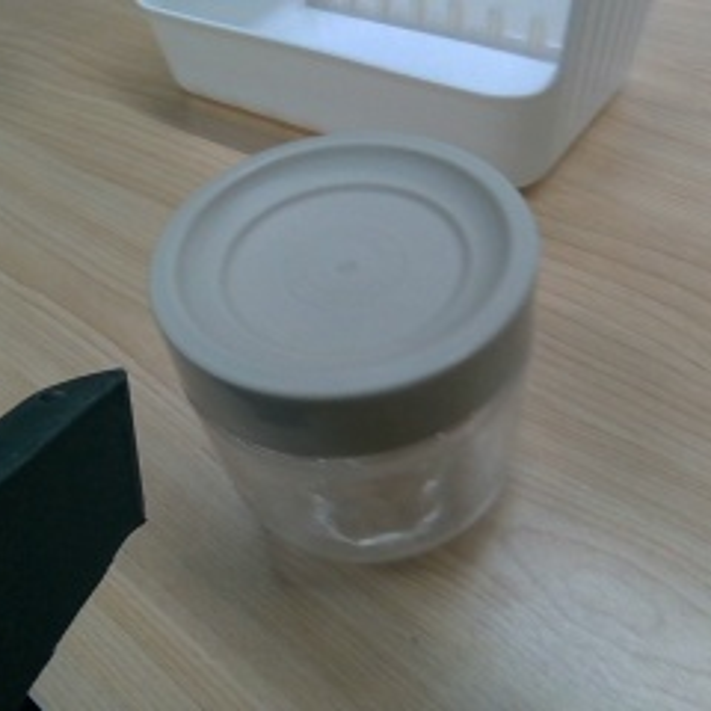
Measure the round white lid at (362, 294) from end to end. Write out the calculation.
True size ~ 7.2 cm
Opposite edges: (152, 294), (531, 294)
Size in pixels = 531 - 152 = 379 px
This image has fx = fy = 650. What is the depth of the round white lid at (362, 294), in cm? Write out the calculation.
Depth = focal length * true size / size in pixels = 650 * 7.2 / 379 = 12.3 cm
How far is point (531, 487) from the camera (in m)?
0.187
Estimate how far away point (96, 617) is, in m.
0.172
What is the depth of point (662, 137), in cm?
29.0
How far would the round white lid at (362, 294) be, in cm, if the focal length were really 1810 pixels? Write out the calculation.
Depth = focal length * true size / size in pixels = 1810 * 7.2 / 379 = 34.4 cm
